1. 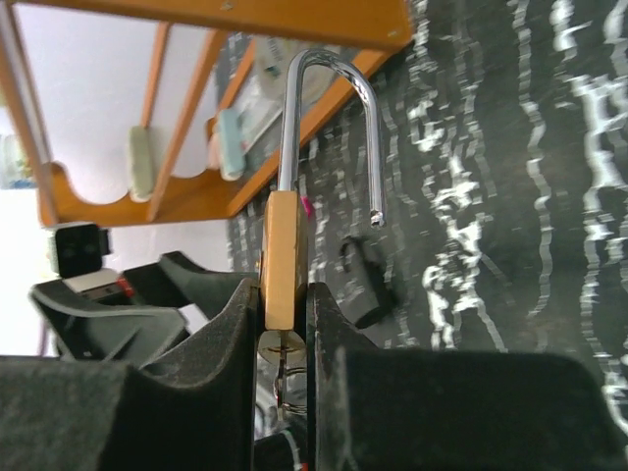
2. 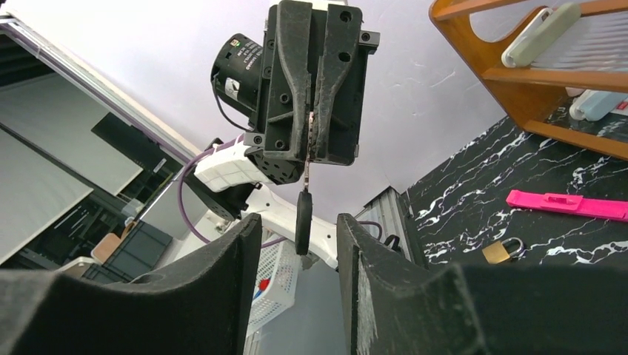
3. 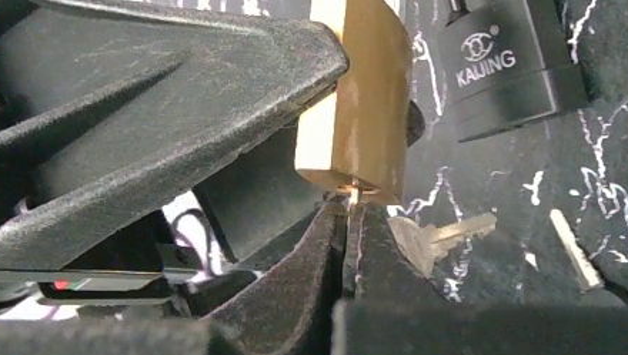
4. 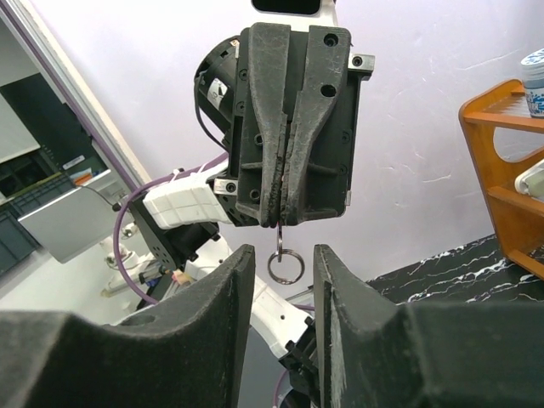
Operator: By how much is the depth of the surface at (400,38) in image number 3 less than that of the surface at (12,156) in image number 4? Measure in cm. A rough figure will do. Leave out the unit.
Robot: 278
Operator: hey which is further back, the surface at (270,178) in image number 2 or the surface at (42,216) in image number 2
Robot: surface at (42,216) in image number 2
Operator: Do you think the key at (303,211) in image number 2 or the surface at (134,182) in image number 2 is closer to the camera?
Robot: key at (303,211) in image number 2
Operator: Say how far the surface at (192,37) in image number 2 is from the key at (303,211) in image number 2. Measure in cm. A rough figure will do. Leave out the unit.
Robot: 67
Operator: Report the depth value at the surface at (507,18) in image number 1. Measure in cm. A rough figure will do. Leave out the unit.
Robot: 27
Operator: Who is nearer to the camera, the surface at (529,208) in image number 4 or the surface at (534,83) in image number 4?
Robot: surface at (534,83) in image number 4
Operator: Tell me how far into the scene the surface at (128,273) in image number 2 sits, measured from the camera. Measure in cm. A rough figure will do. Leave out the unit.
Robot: 221
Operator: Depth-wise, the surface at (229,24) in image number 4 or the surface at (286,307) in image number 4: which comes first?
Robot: surface at (286,307) in image number 4
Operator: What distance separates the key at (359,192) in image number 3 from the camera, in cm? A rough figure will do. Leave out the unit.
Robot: 14
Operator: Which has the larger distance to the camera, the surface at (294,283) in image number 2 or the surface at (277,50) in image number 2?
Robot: surface at (294,283) in image number 2
